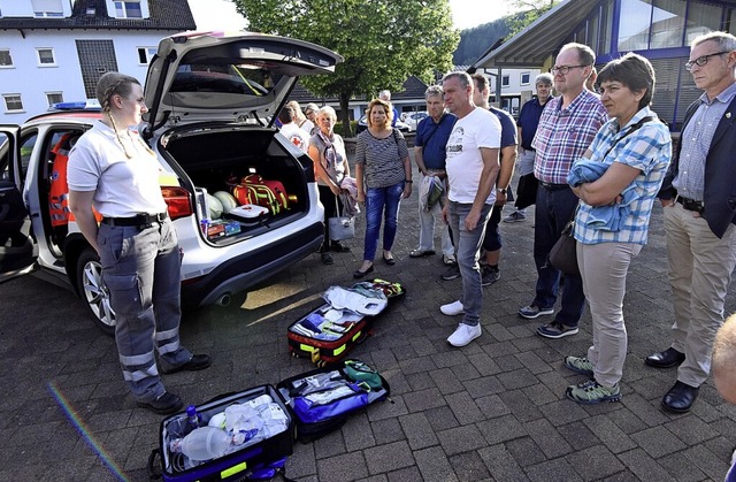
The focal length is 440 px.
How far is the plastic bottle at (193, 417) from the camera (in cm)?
232.6
